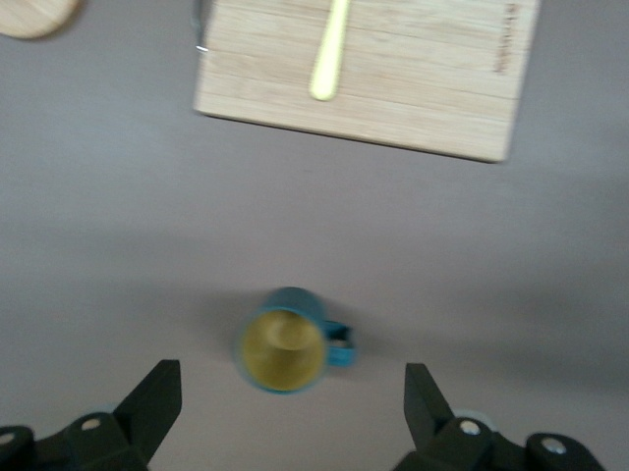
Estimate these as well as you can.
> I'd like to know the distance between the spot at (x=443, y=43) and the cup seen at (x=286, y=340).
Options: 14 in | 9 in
14 in
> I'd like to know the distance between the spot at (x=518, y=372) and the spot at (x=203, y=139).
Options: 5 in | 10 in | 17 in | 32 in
17 in
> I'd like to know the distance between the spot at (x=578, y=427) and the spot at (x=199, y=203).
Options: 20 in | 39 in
20 in
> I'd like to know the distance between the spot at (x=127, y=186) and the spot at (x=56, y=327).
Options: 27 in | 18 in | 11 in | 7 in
7 in
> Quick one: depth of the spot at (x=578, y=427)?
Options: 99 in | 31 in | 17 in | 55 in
17 in
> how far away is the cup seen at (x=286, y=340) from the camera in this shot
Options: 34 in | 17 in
17 in
